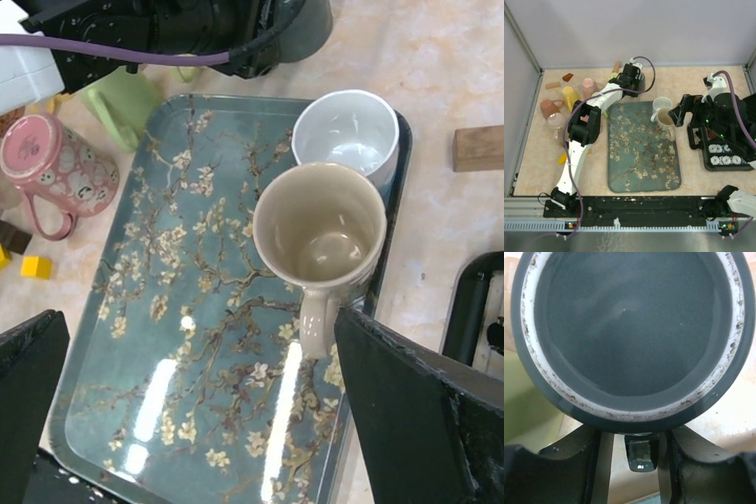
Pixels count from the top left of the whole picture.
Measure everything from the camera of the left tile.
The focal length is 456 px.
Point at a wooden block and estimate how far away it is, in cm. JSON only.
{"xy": [493, 146], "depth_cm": 39.6}
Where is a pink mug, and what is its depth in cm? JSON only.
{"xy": [56, 157], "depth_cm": 47.7}
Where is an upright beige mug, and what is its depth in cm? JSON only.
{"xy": [319, 226], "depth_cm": 42.8}
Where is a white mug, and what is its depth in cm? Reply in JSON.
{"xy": [346, 131], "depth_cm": 42.9}
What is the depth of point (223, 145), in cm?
52.7
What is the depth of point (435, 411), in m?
0.084
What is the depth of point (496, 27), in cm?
45.2
